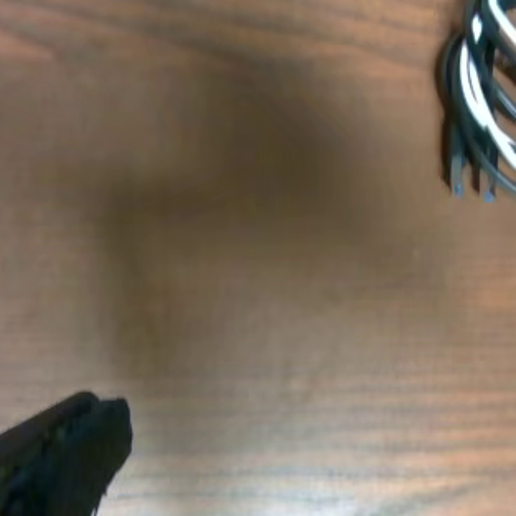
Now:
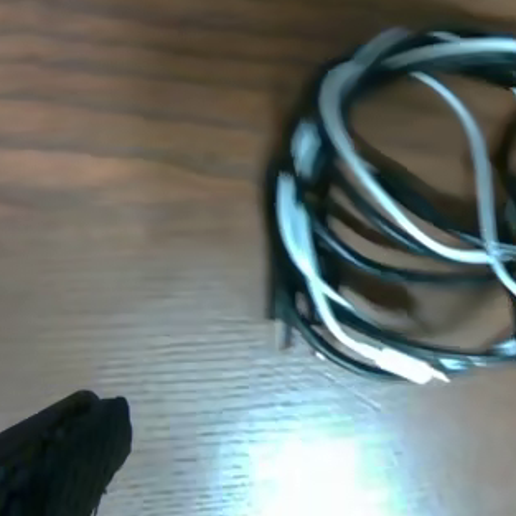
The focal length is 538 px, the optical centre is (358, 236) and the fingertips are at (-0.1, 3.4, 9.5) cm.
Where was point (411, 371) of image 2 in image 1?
out of view
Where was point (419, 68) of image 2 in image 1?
out of view
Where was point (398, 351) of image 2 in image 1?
out of view
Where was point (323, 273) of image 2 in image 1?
[496, 123]
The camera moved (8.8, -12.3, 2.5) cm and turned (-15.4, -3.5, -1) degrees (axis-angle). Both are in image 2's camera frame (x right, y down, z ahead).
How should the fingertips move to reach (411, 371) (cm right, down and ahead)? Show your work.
Match in image 1: out of view, so can't triangulate
Depth by eye ~ 18.4 cm
Right of the camera = (x - centre x) * depth / focal length = (411 - 358) * 18.4 / 538 = 1.8 cm
Down from the camera = (y - centre y) * depth / focal length = (371 - 236) * 18.4 / 538 = 4.6 cm
Offset = (right, down, depth) - fingertips = (1.8, 4.6, 18.4) - (-0.1, 3.4, 9.5) = (1.9, 1.2, 8.9) cm
Between the fingers? no
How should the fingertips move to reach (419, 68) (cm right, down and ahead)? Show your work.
Match in image 1: out of view, so can't triangulate
Depth by eye ~ 19.3 cm
Right of the camera = (x - centre x) * depth / focal length = (419 - 358) * 19.3 / 538 = 2.2 cm
Down from the camera = (y - centre y) * depth / focal length = (68 - 236) * 19.3 / 538 = -6.0 cm
Offset = (right, down, depth) - fingertips = (2.2, -6.0, 19.3) - (-0.1, 3.4, 9.5) = (2.3, -9.4, 9.8) cm
Between the fingers? no
